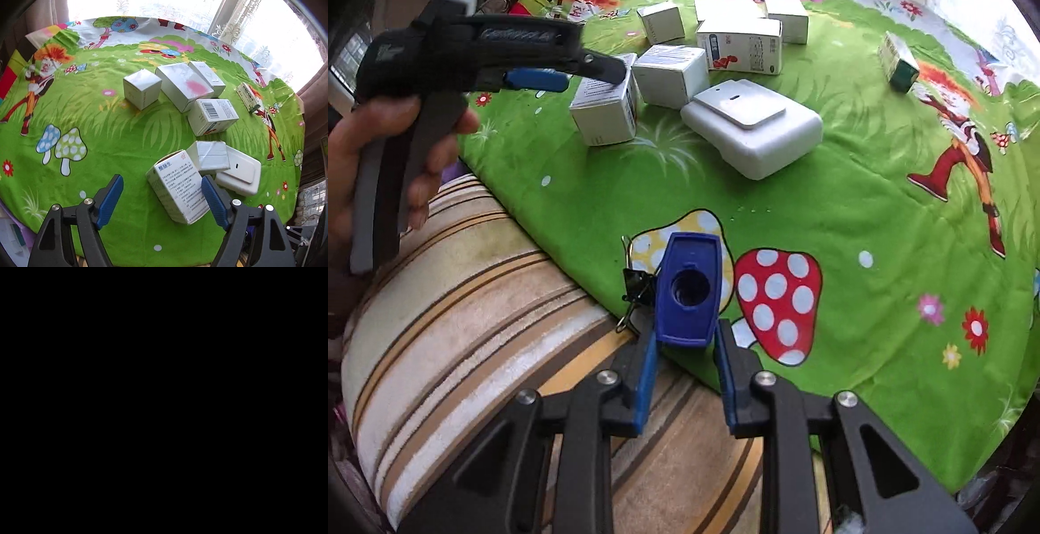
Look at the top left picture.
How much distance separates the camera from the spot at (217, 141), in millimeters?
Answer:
142 mm.
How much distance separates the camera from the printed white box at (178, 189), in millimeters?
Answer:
112 mm.
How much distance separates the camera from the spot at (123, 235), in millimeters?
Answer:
115 mm.
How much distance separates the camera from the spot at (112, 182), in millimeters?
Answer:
96 mm.
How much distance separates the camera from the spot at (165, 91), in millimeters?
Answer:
203 mm.
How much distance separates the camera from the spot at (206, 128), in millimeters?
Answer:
165 mm.
